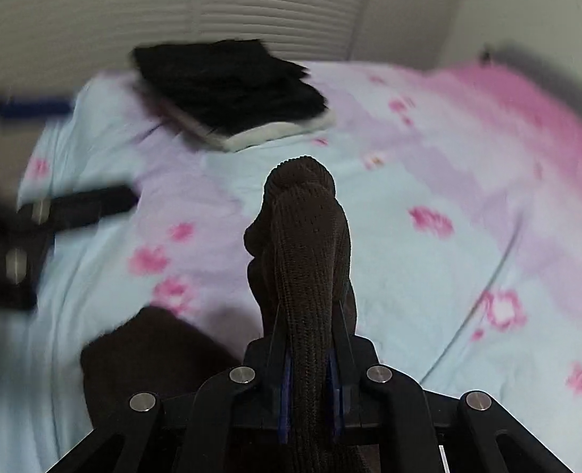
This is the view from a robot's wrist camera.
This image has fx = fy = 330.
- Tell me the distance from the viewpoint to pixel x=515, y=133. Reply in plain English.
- Pixel x=515, y=133 is at a depth of 81.5 centimetres.
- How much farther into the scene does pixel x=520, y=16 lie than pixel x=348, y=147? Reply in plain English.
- Depth-wise, pixel x=520, y=16 exceeds pixel x=348, y=147 by 84.2 centimetres.
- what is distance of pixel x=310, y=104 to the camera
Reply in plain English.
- The camera sees pixel x=310, y=104 at a depth of 52.7 centimetres.
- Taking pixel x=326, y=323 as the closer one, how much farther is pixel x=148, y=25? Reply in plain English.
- Relative to the camera, pixel x=148, y=25 is deeper than pixel x=326, y=323 by 82.6 centimetres.
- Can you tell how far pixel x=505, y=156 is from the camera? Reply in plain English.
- From the look of it, pixel x=505, y=156 is 61.5 centimetres from the camera.
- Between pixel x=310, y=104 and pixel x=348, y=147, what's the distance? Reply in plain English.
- The direct distance between pixel x=310, y=104 and pixel x=348, y=147 works out to 9.8 centimetres.
